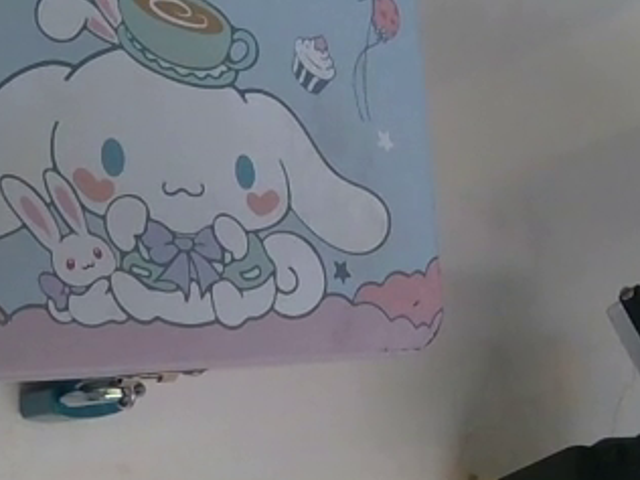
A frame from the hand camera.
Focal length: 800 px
Query: Report the depth value at the spot at pixel 124,314.
Result: Approximately 16.4 centimeters
Query: What's the distance to the spot at pixel 122,227 from the camera position?
Result: Approximately 16.8 centimeters
Query: Tell me which of the spot at pixel 345,27 and the spot at pixel 71,197 sits nearer to the lens.
Result: The spot at pixel 71,197
Query: Which has the larger distance to the camera, the spot at pixel 507,94 or the spot at pixel 126,460?
Result: The spot at pixel 507,94
